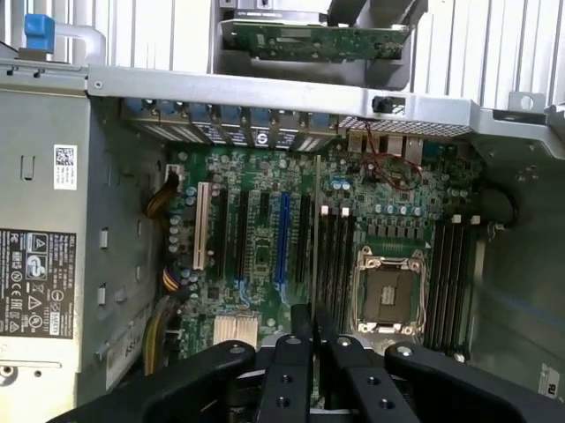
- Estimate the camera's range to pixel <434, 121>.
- 207 mm.
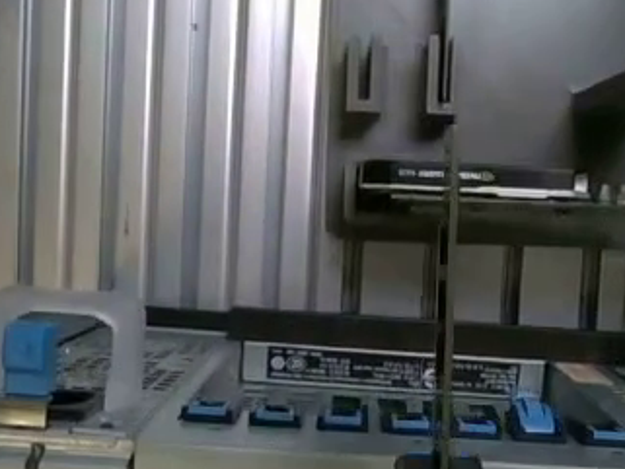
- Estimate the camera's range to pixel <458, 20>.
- 361 mm.
